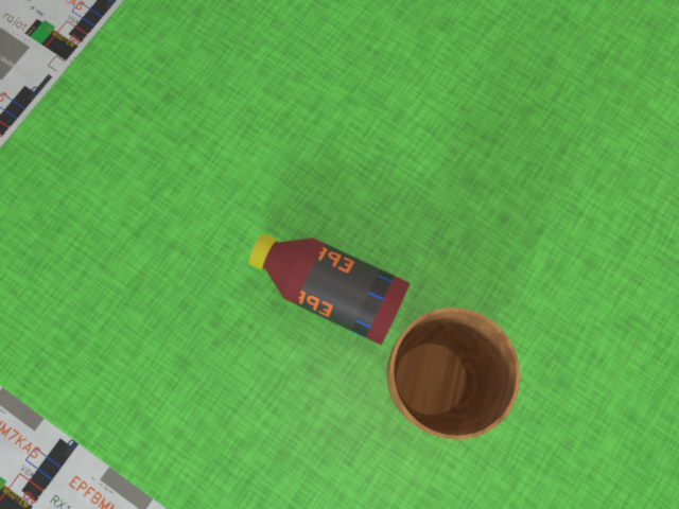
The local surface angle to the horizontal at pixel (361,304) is 19 deg.
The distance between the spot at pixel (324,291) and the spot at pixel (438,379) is 13.2 centimetres.
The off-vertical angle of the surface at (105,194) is 90 deg.
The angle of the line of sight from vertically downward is 12 deg.
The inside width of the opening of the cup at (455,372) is 8.6 centimetres.
